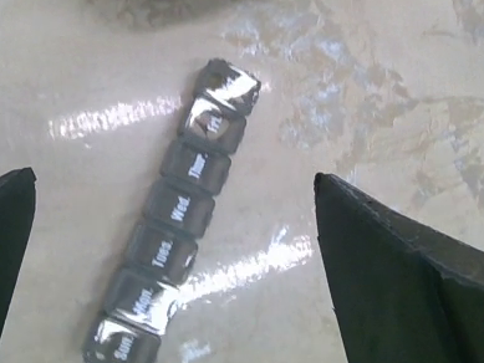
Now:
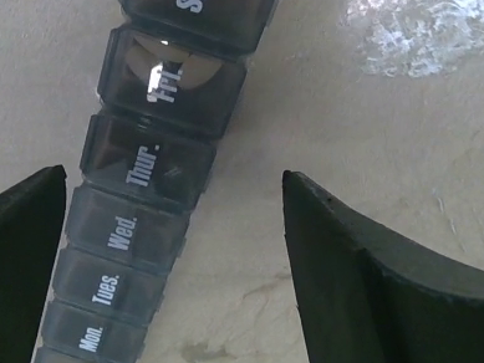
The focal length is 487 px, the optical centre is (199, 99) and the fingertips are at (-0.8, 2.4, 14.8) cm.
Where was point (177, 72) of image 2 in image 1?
[219, 120]
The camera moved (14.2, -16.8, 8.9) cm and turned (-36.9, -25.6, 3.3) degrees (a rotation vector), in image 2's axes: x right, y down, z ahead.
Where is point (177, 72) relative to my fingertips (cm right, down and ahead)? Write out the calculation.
Same point in image 1: (219, 120)
Lens distortion: small
With the camera's turn undone = (219, 120) rotated by (36.9, 25.6, -3.3) degrees = (492, -278)
Shift in y = -278 - 72 = -350 px
Pixels from centre = -278 - 99 = -377 px
Depth = (focal length · move down - pixels from centre · move ahead) / shift = (487 · (-16.8) - (-377) · 8.9) / (-350) = (-8181.6 - (-3355.3)) / (-350) = -4826.3 / (-350) = 13.8 cm
Right of the camera = (x - centre x) · depth / focal length = (177 - 199) · 13.8 / 487 = -0.6 cm
Down from the camera = (y - centre y) · depth / focal length = (72 - 99) · 13.8 / 487 = -0.8 cm
From the fingertips = (right, down, depth) - fingertips = (-0.6, -0.8, 13.8) - (-0.8, 2.4, 14.8) = (0.2, -3.2, -1.0) cm
If I closed now, would that point be between the fingertips? no
